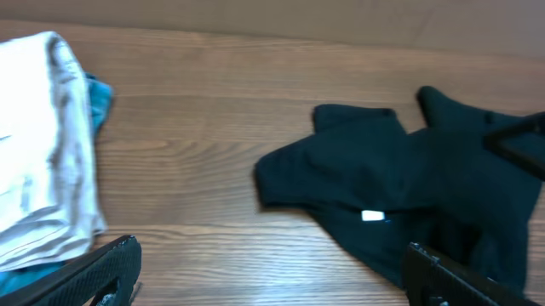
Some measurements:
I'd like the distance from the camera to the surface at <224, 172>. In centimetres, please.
37.8 cm
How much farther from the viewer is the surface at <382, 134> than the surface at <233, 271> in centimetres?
11.1 cm
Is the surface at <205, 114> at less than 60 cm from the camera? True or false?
true
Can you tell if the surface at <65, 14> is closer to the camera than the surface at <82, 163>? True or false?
false
